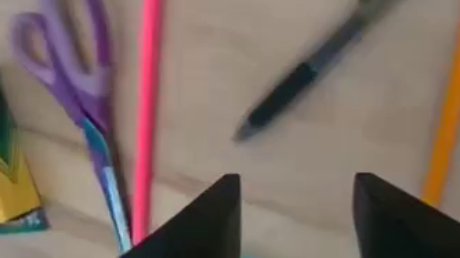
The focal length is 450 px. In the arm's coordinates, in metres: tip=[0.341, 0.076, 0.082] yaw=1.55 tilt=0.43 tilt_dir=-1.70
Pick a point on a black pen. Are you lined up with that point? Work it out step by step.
Black pen: at (355, 15)
Going straight down, the gripper lands at: (370, 94)
Offset right in the picture ≈ -0.009 m
Offset up in the picture ≈ 0.033 m
Picture right, in the arm's axes = (cos(yaw), sin(yaw)) = (cos(1.55), sin(1.55)) = (0.021, 1.000)
Picture up, in the arm's axes = (-sin(yaw), cos(yaw)) = (-1.000, 0.021)
Move = offset right × picture right + offset up × picture up = -0.009 × (0.021, 1.000) + 0.033 × (-1.000, 0.021) = (-0.033, -0.008) m
Target = tip + move = (0.341, 0.076) + (-0.033, -0.008) = (0.308, 0.068) m
Length of the move = √((-0.033)² + (-0.008)²) = 0.034 m
Lined up (within 0.02 m)? 0.034 ≥ 0.02, so no
